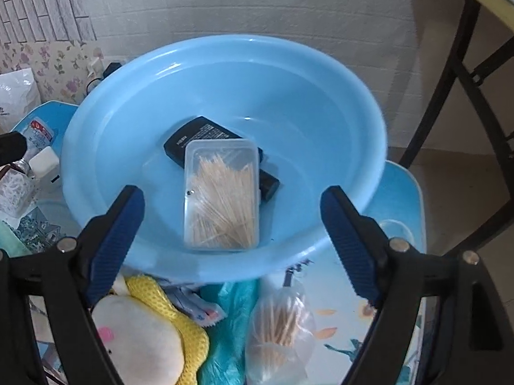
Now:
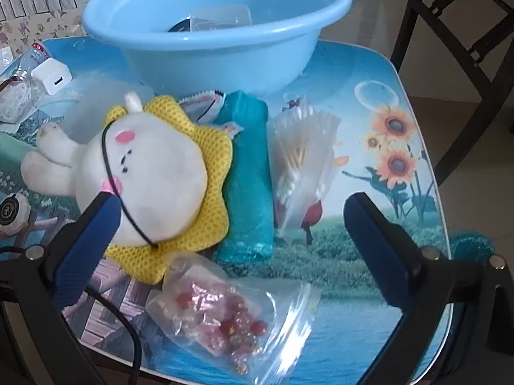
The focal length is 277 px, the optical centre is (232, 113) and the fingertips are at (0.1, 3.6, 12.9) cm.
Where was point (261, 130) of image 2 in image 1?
[246, 312]
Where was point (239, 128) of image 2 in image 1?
[222, 314]
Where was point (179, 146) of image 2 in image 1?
[159, 336]
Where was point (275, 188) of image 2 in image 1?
[248, 369]
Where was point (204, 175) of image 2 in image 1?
[181, 360]
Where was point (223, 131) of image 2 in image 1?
[204, 322]
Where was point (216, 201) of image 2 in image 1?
[189, 384]
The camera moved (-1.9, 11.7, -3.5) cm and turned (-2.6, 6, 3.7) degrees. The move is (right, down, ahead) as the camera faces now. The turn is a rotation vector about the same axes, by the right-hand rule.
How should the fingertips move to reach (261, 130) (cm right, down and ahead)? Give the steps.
In image 1: (246, 312)
Lens distortion: too large to triangulate
Depth: about 19.7 cm
Right of the camera = (x - centre x) * depth / focal length = (261 - 232) * 19.7 / 277 = 2.1 cm
Down from the camera = (y - centre y) * depth / focal length = (130 - 113) * 19.7 / 277 = 1.2 cm
From the fingertips = (right, down, depth) - fingertips = (2.1, 1.2, 19.7) - (0.1, 3.6, 12.9) = (2.0, -2.4, 6.8) cm
Between the fingers? no
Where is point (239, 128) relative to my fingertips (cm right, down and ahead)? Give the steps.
In image 1: (222, 314)
Lens distortion: too large to triangulate
Depth: about 18.9 cm
Right of the camera = (x - centre x) * depth / focal length = (239 - 232) * 18.9 / 277 = 0.5 cm
Down from the camera = (y - centre y) * depth / focal length = (128 - 113) * 18.9 / 277 = 1.0 cm
From the fingertips = (right, down, depth) - fingertips = (0.5, 1.0, 18.9) - (0.1, 3.6, 12.9) = (0.4, -2.6, 6.0) cm
Between the fingers? no
